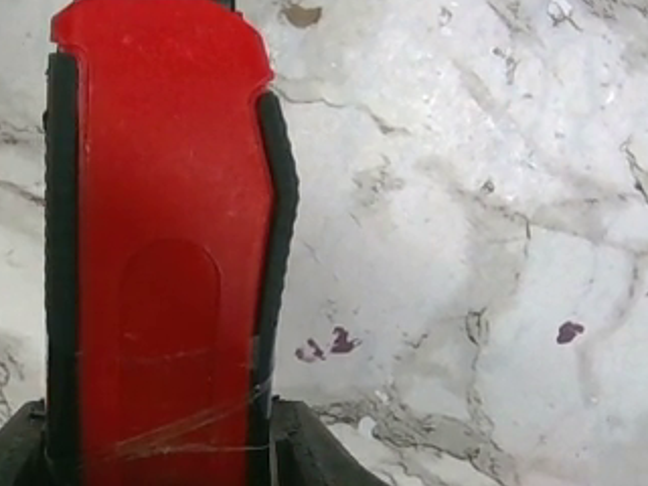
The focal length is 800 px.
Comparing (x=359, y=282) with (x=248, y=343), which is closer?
(x=248, y=343)

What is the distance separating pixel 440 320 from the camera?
0.275m

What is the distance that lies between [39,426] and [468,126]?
17.9 cm

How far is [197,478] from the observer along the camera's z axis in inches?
4.11

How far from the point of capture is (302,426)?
12.3cm

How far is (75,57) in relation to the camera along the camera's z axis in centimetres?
9.5

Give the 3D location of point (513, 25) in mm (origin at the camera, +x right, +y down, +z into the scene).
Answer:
(56, -65, 256)

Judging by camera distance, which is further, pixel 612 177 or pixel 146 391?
pixel 612 177

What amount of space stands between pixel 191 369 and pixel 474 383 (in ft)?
0.646

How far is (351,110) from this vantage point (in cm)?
25.2

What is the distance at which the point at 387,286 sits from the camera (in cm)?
26.8

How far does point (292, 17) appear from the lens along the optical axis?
242 mm

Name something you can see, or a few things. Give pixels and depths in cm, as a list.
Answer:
- red-handled knife [158, 191]: 9.7 cm

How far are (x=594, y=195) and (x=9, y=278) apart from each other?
0.192m

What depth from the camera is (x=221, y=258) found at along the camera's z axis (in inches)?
3.94

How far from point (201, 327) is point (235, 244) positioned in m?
0.012

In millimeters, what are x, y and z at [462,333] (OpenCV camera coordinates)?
(46, 31, 278)

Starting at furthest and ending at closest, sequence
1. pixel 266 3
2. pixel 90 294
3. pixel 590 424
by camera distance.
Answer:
1. pixel 590 424
2. pixel 266 3
3. pixel 90 294
